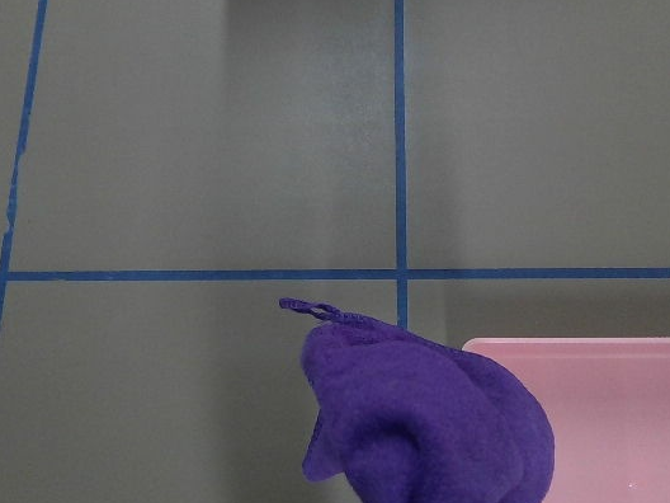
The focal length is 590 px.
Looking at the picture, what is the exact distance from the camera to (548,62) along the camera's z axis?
61.1 cm

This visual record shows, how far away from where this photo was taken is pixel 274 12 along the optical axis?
0.645 m

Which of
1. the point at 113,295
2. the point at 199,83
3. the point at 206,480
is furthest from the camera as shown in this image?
the point at 199,83

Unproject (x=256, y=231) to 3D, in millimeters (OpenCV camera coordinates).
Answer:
(-79, -20, 594)

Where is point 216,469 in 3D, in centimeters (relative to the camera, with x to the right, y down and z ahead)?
(-11.0, 20.2, 55.0)

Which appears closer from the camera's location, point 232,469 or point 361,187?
point 232,469

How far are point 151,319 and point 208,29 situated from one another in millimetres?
320

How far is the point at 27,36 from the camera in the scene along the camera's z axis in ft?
2.164

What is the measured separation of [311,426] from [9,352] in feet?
1.013

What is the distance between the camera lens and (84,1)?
66.4 cm

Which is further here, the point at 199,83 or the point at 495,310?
the point at 199,83

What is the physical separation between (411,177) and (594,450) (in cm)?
30.5

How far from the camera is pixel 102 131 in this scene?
628 mm

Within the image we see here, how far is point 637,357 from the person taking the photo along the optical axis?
53.8 cm

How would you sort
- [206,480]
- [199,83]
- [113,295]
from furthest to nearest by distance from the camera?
[199,83] → [113,295] → [206,480]

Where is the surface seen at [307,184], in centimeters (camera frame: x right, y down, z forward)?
(-2.8, -6.8, 60.1)

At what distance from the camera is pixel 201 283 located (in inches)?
23.12

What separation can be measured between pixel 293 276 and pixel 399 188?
138mm

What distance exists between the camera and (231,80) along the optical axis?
0.631 meters

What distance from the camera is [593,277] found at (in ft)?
1.846

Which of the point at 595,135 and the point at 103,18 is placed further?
the point at 103,18

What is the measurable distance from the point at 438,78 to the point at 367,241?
192 mm

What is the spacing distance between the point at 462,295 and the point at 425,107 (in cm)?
20.0
